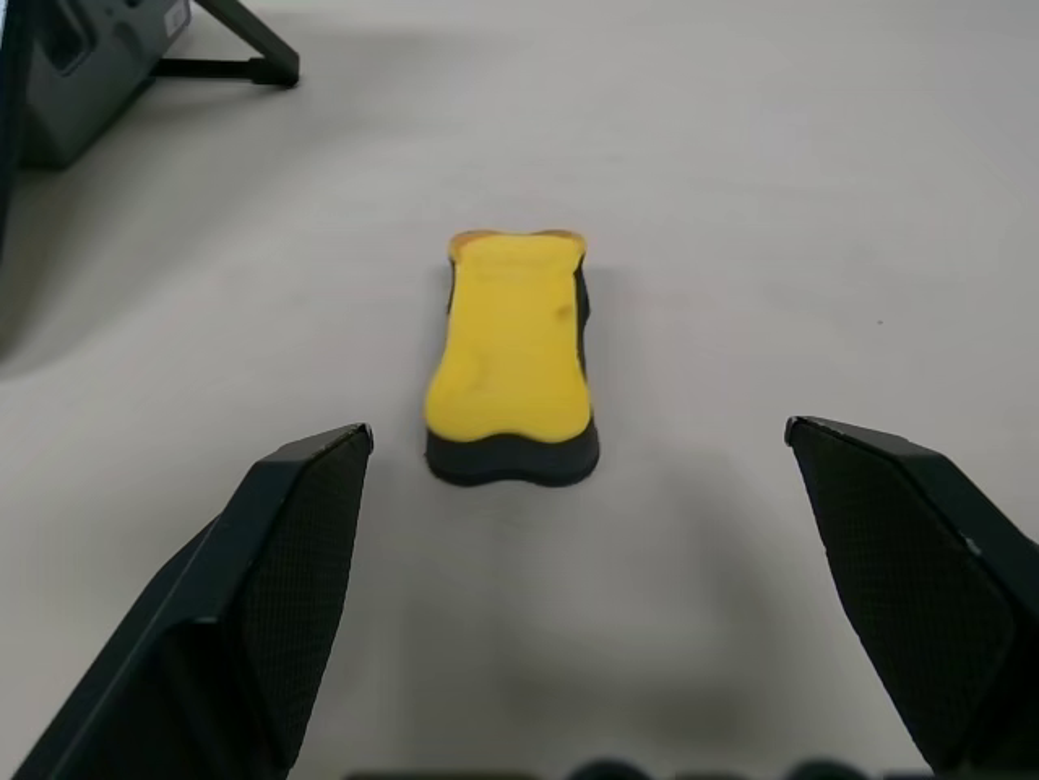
A grasp on the eraser @ [508, 359] requires a jaw opening of about 0.030 meters.
The camera sees the eraser @ [508, 359] at a depth of 0.137 meters.
